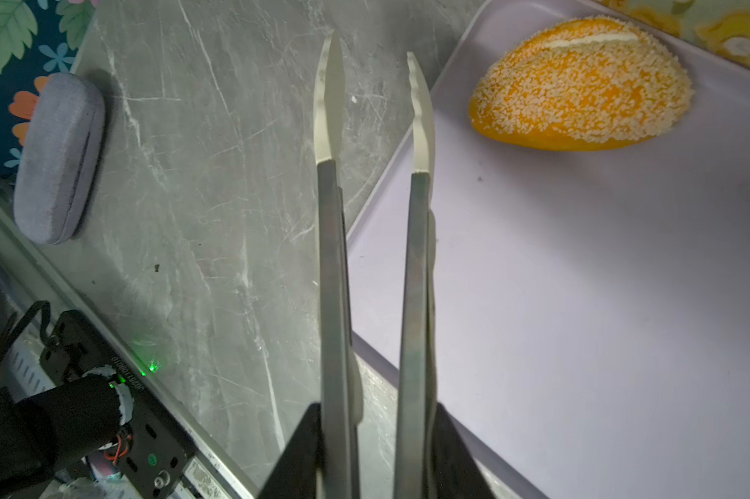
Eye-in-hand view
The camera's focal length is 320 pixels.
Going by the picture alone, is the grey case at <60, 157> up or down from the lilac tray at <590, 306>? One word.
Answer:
Up
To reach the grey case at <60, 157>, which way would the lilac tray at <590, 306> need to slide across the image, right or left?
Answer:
Left
